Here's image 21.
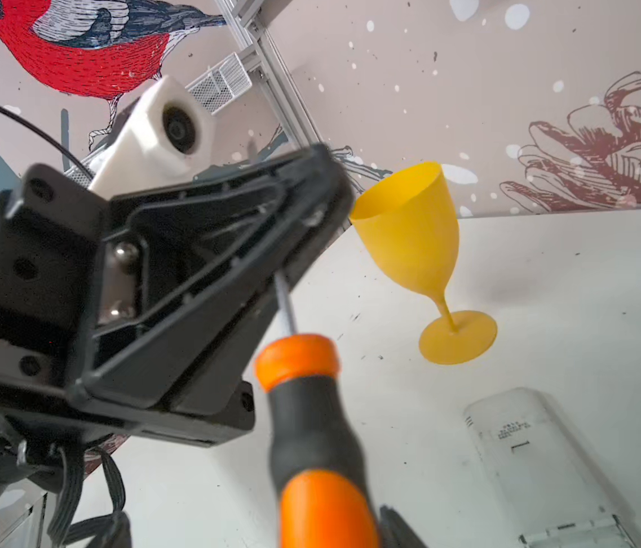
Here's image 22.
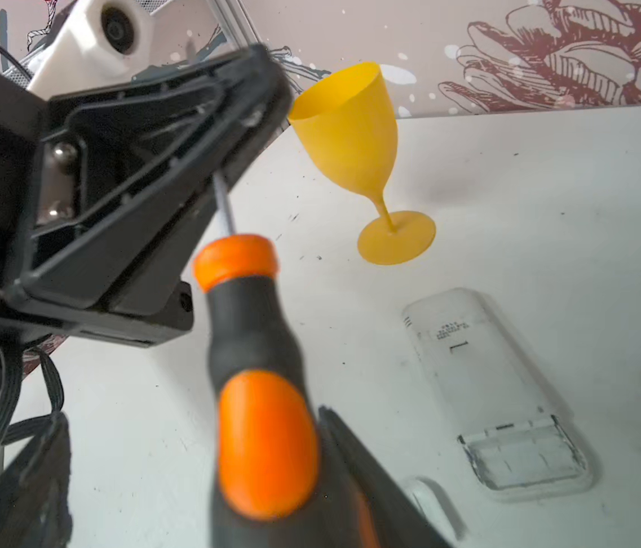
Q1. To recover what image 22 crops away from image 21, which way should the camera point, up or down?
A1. up

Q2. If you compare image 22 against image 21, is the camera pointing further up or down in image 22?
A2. down

